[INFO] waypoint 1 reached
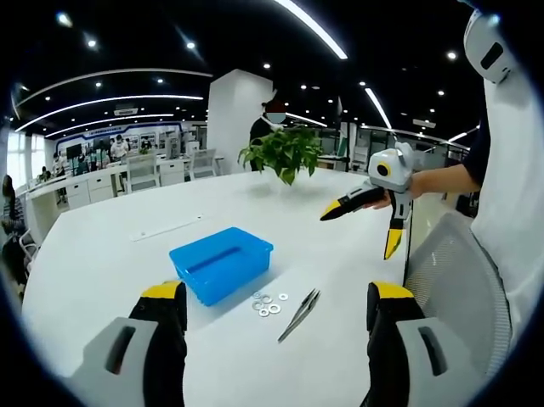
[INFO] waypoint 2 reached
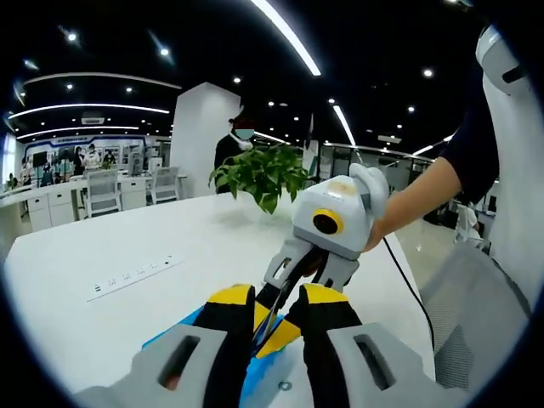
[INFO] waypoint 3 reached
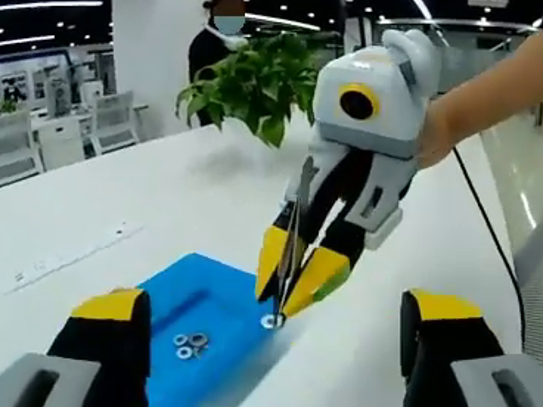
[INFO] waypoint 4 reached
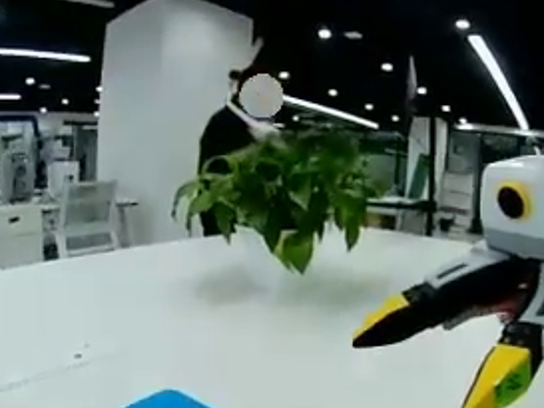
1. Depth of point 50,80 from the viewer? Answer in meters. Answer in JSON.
{"estimate_m": 5.21}
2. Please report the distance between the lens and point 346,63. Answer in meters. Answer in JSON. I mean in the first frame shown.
{"estimate_m": 2.50}
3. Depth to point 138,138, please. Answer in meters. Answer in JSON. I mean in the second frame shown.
{"estimate_m": 4.10}
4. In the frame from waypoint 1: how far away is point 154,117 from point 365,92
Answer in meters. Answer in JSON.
{"estimate_m": 6.39}
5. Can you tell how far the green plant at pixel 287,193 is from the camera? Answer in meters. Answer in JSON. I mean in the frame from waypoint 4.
{"estimate_m": 0.76}
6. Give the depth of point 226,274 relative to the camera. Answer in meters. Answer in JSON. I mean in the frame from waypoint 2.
{"estimate_m": 0.37}
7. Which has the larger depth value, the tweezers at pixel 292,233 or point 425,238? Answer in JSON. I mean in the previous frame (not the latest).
{"estimate": "point 425,238"}
